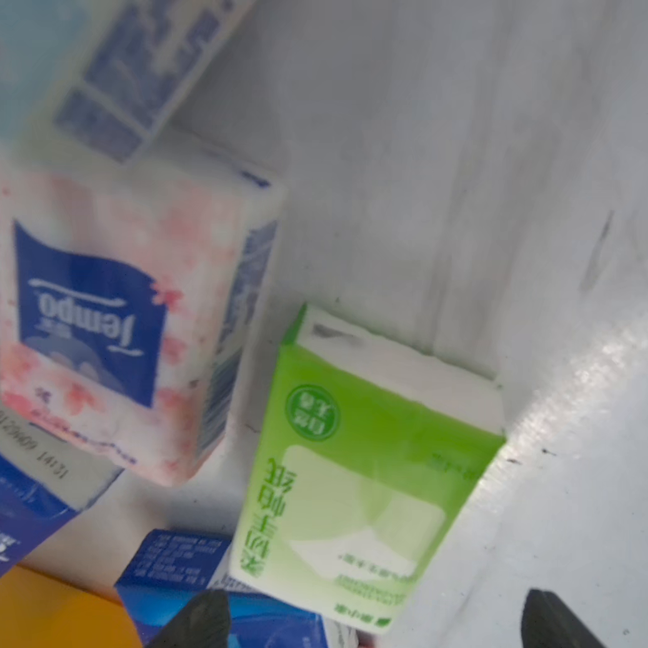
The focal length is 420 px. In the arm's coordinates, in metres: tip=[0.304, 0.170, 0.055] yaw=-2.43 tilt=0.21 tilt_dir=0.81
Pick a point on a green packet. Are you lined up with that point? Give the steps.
Green packet: at (362, 467)
Spot straight below the gripper: (389, 572)
Offset right in the image: about -0.006 m
Offset up in the image: about 0.029 m
Image right, in the arm's axes = (cos(yaw), sin(yaw)) = (cos(-2.43), sin(-2.43)) = (-0.757, -0.653)
Image up, in the arm's axes = (-sin(yaw), cos(yaw)) = (0.653, -0.757)
Move = offset right * image right + offset up * image up = -0.006 * (-0.757, -0.653) + 0.029 * (0.653, -0.757) = (0.023, -0.018) m
Goal = tip + move = (0.304, 0.170) + (0.023, -0.018) = (0.327, 0.152) m
Distance to move = sqrt(0.023^2 + (-0.018)^2) = 0.029 m
Lined up (within 0.02 m)? 0.029 >= 0.02, so no
